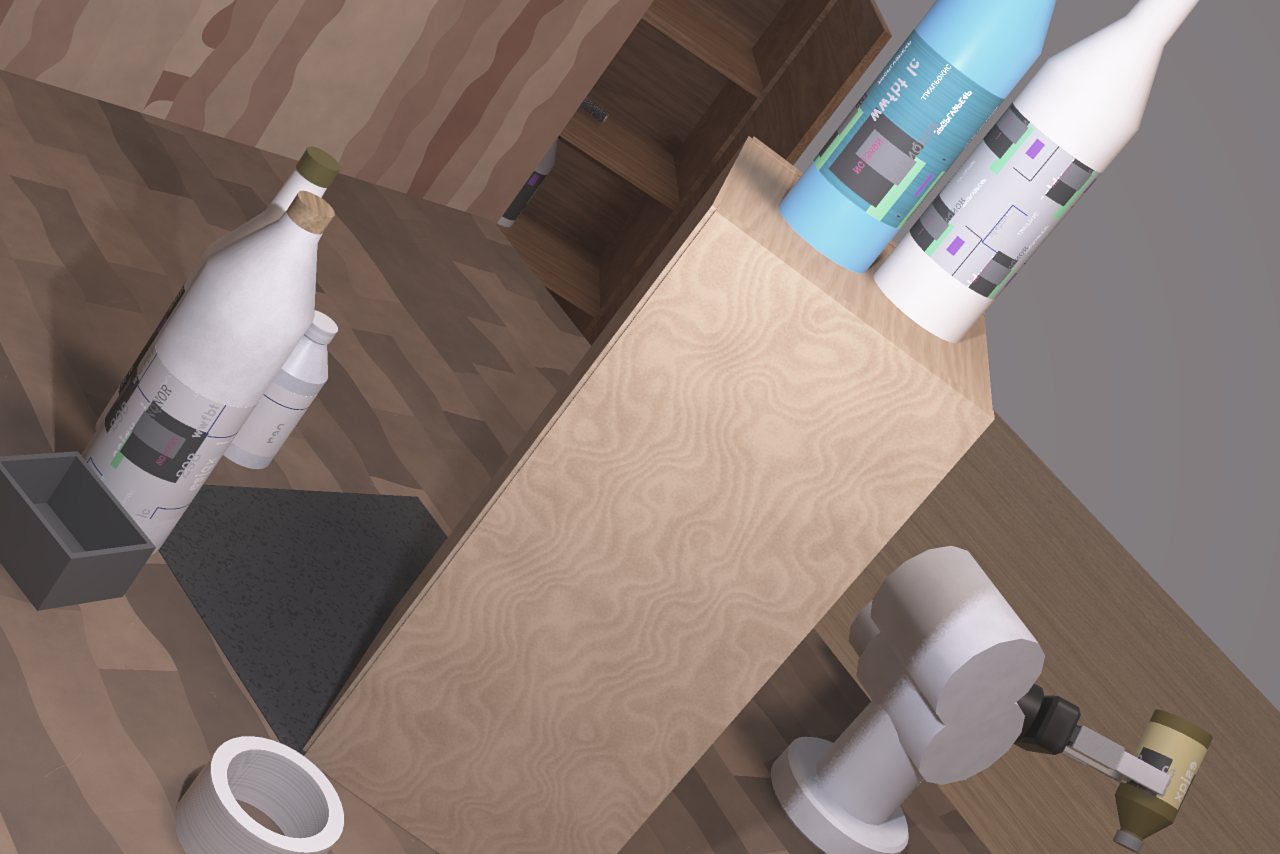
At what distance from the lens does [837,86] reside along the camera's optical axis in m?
2.60

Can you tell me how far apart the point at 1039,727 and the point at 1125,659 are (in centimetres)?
324.9

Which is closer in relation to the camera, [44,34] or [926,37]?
[926,37]

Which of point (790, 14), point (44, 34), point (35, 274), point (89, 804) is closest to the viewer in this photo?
point (89, 804)

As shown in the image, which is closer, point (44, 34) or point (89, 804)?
point (89, 804)

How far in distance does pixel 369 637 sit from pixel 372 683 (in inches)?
8.19

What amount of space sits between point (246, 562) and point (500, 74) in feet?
3.31

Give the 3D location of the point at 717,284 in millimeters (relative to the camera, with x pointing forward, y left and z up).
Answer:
(1167, -49, 91)

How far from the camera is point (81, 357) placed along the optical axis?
5.177 feet

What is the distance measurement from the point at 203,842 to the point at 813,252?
0.55 meters

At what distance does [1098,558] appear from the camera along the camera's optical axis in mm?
5645

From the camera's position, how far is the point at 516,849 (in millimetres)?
1331

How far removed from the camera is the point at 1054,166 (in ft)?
3.93

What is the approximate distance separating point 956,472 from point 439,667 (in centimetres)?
429.0

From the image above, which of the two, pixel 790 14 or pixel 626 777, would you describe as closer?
pixel 626 777

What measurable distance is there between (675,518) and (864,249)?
222 mm

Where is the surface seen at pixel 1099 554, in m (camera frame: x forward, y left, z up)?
(5.687, -1.424, -0.395)

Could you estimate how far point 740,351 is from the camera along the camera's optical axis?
118.0 cm

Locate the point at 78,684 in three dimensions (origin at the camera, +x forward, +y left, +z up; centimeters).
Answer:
(124.8, 38.2, -17.5)

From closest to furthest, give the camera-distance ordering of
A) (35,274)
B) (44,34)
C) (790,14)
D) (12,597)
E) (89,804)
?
(89,804), (12,597), (35,274), (44,34), (790,14)

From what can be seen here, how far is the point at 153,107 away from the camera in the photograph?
2.06 metres

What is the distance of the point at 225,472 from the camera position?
5.165 feet

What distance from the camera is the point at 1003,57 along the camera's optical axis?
3.869 ft
